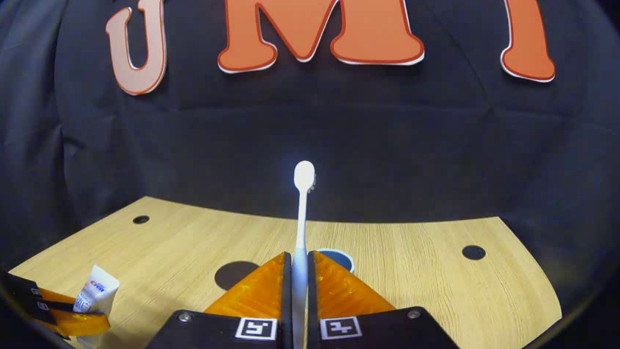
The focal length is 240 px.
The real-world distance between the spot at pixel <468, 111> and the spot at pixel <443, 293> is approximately 35.1 centimeters.
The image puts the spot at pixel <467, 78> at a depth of 30.7 centimeters.
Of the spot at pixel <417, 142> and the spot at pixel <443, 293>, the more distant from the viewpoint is the spot at pixel <417, 142>.
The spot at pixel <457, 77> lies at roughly 31.1 centimeters from the camera.
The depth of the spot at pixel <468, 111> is 33.8 centimeters.
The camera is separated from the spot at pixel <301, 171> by 18.9 centimeters.
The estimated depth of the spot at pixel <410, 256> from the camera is 40.5 centimeters.
